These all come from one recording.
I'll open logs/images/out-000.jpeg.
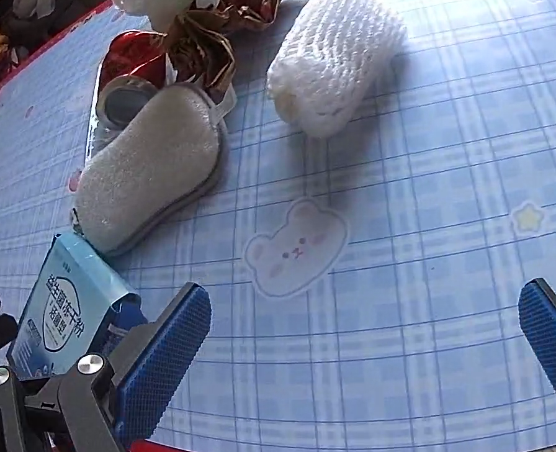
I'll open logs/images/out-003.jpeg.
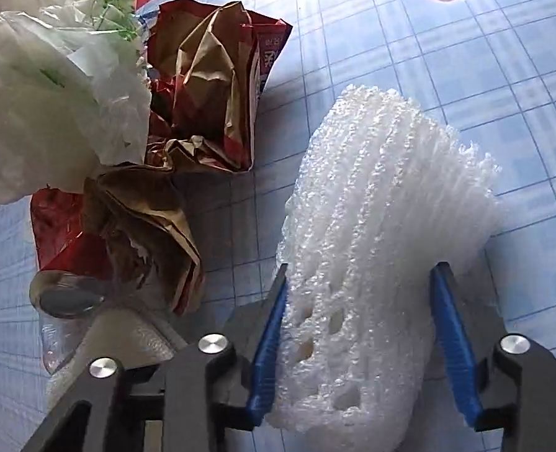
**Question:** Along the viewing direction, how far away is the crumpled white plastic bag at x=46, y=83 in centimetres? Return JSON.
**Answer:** {"estimate_cm": 11.6}

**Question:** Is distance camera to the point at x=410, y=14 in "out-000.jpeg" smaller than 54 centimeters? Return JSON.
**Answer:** {"estimate": true}

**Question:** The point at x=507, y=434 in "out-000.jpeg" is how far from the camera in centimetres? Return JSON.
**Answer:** {"estimate_cm": 14.4}

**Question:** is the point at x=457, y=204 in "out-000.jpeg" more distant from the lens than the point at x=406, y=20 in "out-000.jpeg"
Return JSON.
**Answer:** {"estimate": false}

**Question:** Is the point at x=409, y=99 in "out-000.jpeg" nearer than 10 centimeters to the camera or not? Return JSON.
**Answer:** {"estimate": false}

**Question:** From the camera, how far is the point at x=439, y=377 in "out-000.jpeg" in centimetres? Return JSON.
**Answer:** {"estimate_cm": 17.1}

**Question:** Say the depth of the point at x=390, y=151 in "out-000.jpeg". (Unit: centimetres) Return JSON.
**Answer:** {"estimate_cm": 22.5}

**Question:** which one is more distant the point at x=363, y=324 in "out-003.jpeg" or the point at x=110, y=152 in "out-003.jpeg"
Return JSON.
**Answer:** {"estimate": "point at x=110, y=152 in \"out-003.jpeg\""}

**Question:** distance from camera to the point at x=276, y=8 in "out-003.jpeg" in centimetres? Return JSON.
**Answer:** {"estimate_cm": 24.2}

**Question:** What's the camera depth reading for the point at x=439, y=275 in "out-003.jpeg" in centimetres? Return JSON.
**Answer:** {"estimate_cm": 10.5}

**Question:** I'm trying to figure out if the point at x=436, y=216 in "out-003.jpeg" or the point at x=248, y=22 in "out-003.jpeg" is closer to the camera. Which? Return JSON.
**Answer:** {"estimate": "point at x=436, y=216 in \"out-003.jpeg\""}

